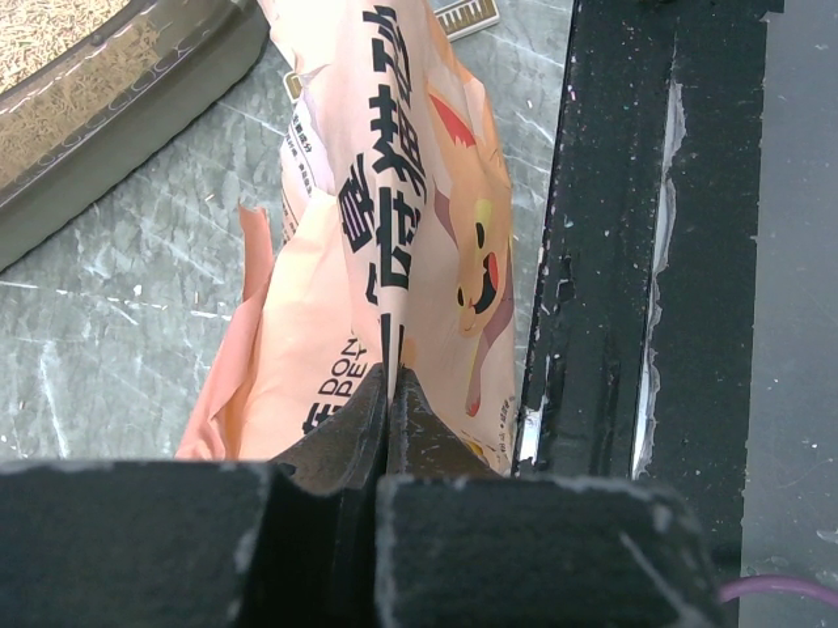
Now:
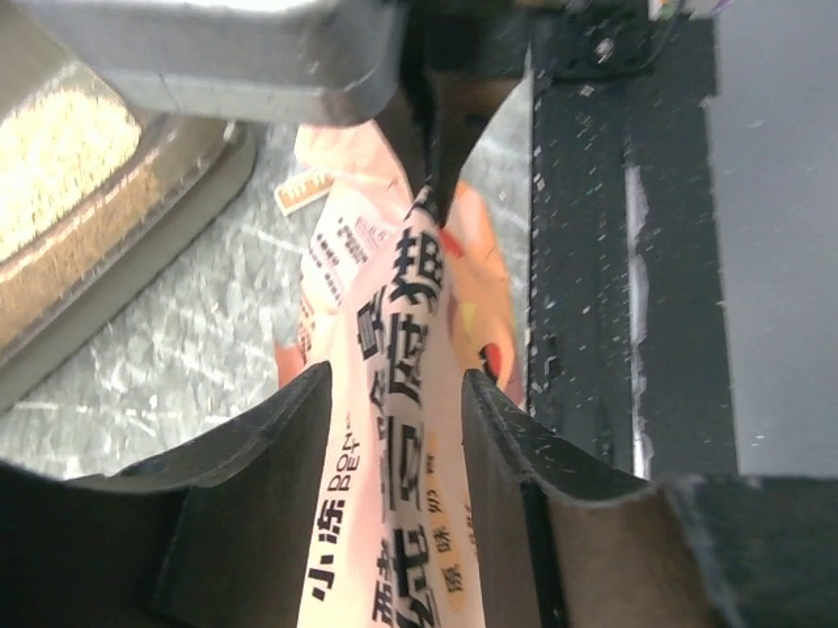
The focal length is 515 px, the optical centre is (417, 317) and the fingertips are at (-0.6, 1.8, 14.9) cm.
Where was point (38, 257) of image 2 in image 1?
[15, 108]
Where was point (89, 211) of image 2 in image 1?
[74, 64]
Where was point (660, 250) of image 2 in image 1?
[695, 176]
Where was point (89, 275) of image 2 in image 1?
[71, 140]
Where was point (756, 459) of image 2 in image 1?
[769, 404]
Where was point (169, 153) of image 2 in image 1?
[168, 10]
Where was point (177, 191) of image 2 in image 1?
[173, 58]
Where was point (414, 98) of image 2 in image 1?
out of view
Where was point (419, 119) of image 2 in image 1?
out of view
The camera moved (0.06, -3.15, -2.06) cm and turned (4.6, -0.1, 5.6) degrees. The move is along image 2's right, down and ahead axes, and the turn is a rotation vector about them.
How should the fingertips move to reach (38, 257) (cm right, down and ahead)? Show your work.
Match in image 1: (15, 108)
Lens distortion: small
Without the rotation = (15, 108) rotated by (-4.6, 0.1, -5.6) degrees = (11, 193)
Disparity in y = 193 - 257 = -64 px
Pixels from centre = 193 - 317 = -124 px
Depth = (focal length * move down - pixels from centre * move ahead) / disparity = (515 * (-3.15) - (-124) * (-2.06)) / (-64) = (-1622.25 - 255.44) / (-64) = -1877.69 / (-64) = 29.3 cm
Right of the camera ~ -21.9 cm
Down from the camera ~ -3.5 cm
From the fingertips = (right, down, depth) - fingertips = (-21.9, -3.5, 29.3) - (-0.6, 1.8, 14.9) = (-21.3, -5.3, 14.4) cm
Is that point where the fingertips would close? no
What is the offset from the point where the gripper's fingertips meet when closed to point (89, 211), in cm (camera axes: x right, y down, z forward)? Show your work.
Match in image 1: (74, 64)
Lens distortion: small
Without the rotation = (74, 64) rotated by (-4.6, 0.1, -5.6) degrees = (66, 147)
Disparity in y = 147 - 211 = -64 px
Pixels from centre = 147 - 317 = -170 px
Depth = (focal length * move down - pixels from centre * move ahead) / disparity = (515 * (-3.15) - (-170) * (-2.06)) / (-64) = (-1622.25 - 350.2) / (-64) = -1972.45 / (-64) = 30.8 cm
Right of the camera ~ -19.9 cm
Down from the camera ~ -6.4 cm
From the fingertips = (right, down, depth) - fingertips = (-19.9, -6.4, 30.8) - (-0.6, 1.8, 14.9) = (-19.3, -8.2, 15.9) cm
Is that point where the fingertips would close? no
